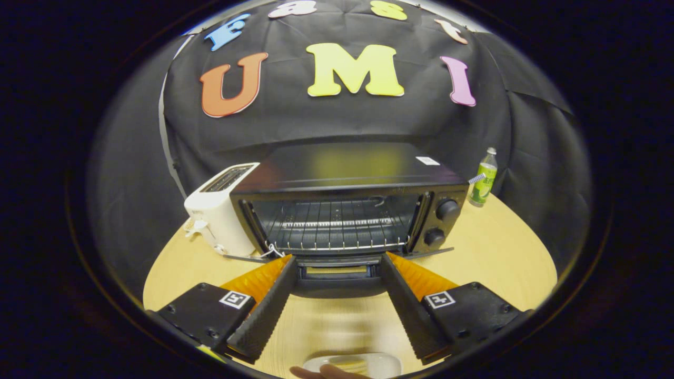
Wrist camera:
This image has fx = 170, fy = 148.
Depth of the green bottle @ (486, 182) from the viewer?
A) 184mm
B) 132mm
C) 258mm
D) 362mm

D) 362mm

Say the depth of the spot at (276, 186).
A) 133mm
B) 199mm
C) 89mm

B) 199mm

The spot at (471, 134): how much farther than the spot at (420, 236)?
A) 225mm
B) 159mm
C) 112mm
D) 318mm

D) 318mm

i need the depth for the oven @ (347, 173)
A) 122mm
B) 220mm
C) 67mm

B) 220mm

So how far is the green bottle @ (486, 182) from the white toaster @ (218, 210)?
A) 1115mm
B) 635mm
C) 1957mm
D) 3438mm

B) 635mm

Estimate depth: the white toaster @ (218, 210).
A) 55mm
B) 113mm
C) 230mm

C) 230mm

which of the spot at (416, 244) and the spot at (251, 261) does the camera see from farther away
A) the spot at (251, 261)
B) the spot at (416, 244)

A) the spot at (251, 261)

